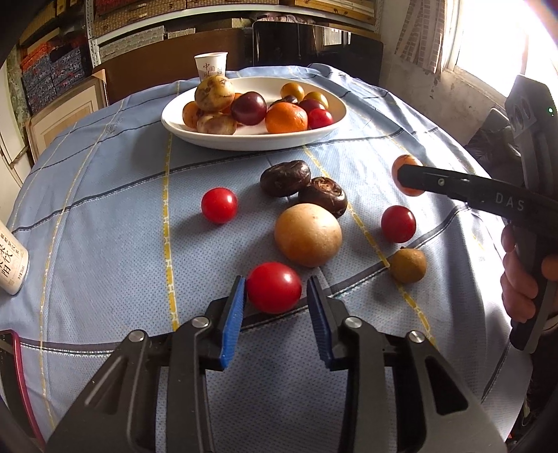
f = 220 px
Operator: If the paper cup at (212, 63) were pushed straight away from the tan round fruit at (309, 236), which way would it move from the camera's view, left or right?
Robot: left
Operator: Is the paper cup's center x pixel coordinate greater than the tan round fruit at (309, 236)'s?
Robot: no
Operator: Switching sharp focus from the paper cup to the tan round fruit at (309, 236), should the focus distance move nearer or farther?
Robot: nearer
